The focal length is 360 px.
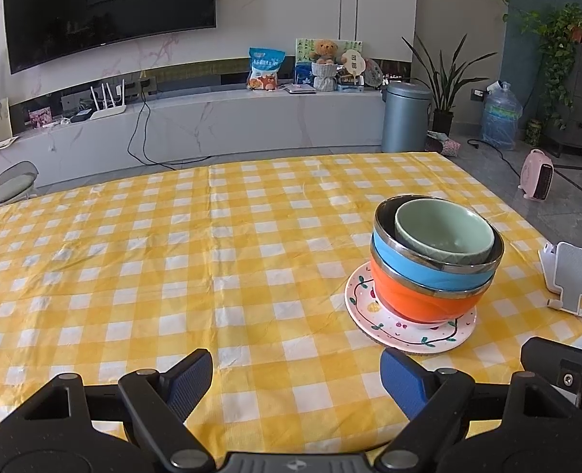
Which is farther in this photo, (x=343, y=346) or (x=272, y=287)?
(x=272, y=287)

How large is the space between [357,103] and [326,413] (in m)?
1.822

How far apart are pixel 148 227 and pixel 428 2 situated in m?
2.234

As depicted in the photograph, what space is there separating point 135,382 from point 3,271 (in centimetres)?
53.8

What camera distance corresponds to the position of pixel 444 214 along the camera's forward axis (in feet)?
1.144

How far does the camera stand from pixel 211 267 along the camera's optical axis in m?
0.437

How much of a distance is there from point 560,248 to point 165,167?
175.5cm

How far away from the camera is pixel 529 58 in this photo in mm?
2039

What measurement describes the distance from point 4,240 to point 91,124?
4.387 ft

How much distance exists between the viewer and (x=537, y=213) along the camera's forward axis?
4.682ft

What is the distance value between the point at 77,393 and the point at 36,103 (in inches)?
91.72

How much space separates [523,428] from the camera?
0.190ft

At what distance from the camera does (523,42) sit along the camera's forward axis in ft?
6.433

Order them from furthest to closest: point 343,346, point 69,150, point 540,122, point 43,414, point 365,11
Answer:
point 540,122, point 365,11, point 69,150, point 343,346, point 43,414

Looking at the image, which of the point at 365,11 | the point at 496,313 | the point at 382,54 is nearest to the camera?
the point at 496,313

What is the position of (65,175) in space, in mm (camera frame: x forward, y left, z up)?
(1678, 1237, 365)

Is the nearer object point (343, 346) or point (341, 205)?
point (343, 346)

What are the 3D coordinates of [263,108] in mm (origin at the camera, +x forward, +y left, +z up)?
(1772, 141, 662)

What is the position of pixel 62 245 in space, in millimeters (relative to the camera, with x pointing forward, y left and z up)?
(483, 360, -6)

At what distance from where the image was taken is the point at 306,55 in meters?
1.856

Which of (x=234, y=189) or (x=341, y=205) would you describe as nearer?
(x=341, y=205)

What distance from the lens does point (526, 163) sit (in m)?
1.572

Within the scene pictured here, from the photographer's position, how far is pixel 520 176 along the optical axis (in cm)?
165.2
